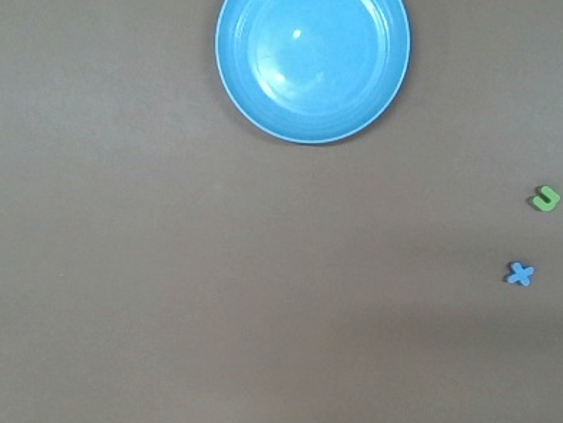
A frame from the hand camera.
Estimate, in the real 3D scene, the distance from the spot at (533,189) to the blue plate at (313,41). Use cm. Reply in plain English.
The distance is about 28.8 cm.
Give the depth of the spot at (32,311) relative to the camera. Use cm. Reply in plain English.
The spot at (32,311) sits about 65.2 cm away.
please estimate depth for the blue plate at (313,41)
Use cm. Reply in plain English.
It's about 60.5 cm away.
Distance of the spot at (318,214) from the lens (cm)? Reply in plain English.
The camera is 62.5 cm from the spot at (318,214).
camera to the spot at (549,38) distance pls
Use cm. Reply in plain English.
Roughly 59.7 cm.
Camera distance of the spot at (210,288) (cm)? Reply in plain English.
63.9 cm.
